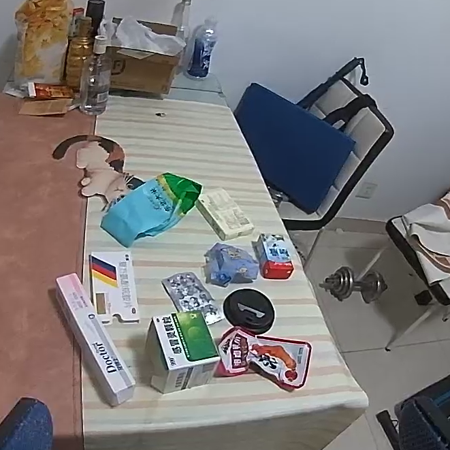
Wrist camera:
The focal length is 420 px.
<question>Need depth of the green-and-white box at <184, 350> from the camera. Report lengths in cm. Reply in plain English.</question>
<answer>From the viewpoint of this photo, the green-and-white box at <184, 350> is 51.4 cm away.</answer>
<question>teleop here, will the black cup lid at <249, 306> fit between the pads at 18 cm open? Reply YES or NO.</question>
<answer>YES.</answer>
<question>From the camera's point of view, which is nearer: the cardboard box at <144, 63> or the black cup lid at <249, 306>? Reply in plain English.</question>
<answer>Measured from the camera, the closer of the cardboard box at <144, 63> and the black cup lid at <249, 306> is the black cup lid.</answer>
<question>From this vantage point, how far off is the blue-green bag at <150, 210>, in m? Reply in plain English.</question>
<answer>The blue-green bag at <150, 210> appears at a camera distance of 0.686 m.</answer>
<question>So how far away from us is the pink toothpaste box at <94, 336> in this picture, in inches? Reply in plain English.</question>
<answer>The camera is separated from the pink toothpaste box at <94, 336> by 21.3 in.</answer>
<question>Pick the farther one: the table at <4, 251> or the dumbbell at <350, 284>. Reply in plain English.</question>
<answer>Of the table at <4, 251> and the dumbbell at <350, 284>, the camera is farther from the dumbbell.</answer>
